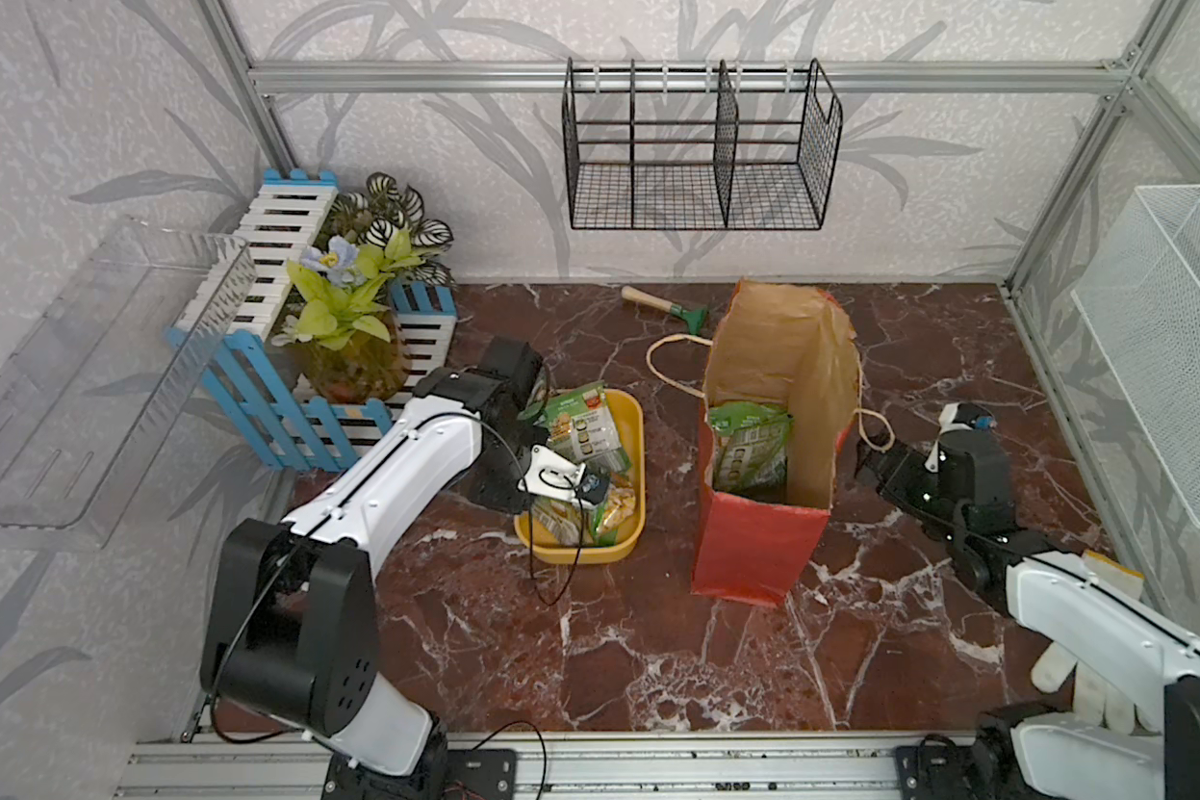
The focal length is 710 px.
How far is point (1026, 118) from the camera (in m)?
1.04
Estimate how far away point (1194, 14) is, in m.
0.88
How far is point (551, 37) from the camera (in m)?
0.94
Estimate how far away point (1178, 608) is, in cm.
91.4
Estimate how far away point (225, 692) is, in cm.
45.7
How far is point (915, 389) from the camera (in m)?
1.10
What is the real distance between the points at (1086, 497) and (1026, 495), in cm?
8.1
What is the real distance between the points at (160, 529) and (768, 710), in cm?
73.3
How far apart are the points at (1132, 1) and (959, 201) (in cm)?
34.5
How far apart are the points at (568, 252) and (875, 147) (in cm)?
52.9
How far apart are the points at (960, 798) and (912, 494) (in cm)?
31.3
